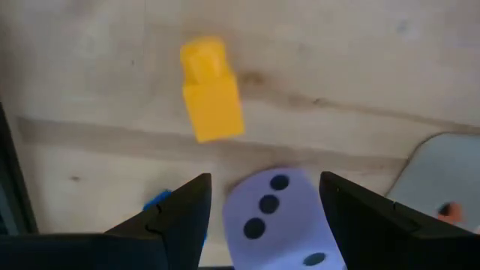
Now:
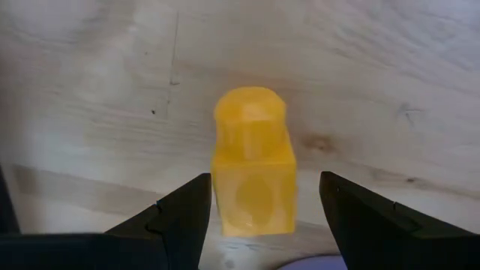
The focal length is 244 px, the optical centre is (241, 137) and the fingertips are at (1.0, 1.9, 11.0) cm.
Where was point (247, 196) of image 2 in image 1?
[209, 109]
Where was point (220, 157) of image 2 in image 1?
[188, 83]
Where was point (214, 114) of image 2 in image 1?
[180, 57]
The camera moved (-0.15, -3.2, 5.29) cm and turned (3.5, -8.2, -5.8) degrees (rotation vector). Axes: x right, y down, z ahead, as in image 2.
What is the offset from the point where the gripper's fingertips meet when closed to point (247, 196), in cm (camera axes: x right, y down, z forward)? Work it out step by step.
Match in image 1: (209, 109)
Lens distortion: small
With the camera's turn undone = (209, 109) rotated by (-3.5, 8.2, 5.8) degrees = (246, 123)
Shift in y = 123 - 196 = -73 px
Pixels from centre = 123 - 137 = -14 px
Depth = (focal length * move down - pixels from centre * move ahead) / shift = (244 * (-3.2) - (-14) * 5.29) / (-73) = (-780.8 - (-74.06)) / (-73) = -706.74 / (-73) = 9.7 cm
Right of the camera = (x - centre x) * depth / focal length = (247 - 241) * 9.7 / 244 = 0.2 cm
Down from the camera = (y - centre y) * depth / focal length = (196 - 137) * 9.7 / 244 = 2.3 cm
Offset = (right, down, depth) - fingertips = (0.2, 2.3, 9.7) - (1.0, 1.9, 11.0) = (-0.8, 0.4, -1.3) cm
Between the fingers? yes
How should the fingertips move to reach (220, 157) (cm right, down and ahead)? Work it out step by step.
Match in image 1: (188, 83)
Lens distortion: small
With the camera's turn undone = (188, 83) rotated by (-3.5, 8.2, 5.8) degrees = (229, 96)
Shift in y = 96 - 157 = -61 px
Pixels from centre = 96 - 137 = -41 px
Depth = (focal length * move down - pixels from centre * move ahead) / shift = (244 * (-3.2) - (-41) * 5.29) / (-61) = (-780.8 - (-216.89)) / (-61) = -563.91 / (-61) = 9.2 cm
Right of the camera = (x - centre x) * depth / focal length = (220 - 241) * 9.2 / 244 = -0.8 cm
Down from the camera = (y - centre y) * depth / focal length = (157 - 137) * 9.2 / 244 = 0.8 cm
Offset = (right, down, depth) - fingertips = (-0.8, 0.8, 9.2) - (1.0, 1.9, 11.0) = (-1.8, -1.1, -1.8) cm
Between the fingers? maybe
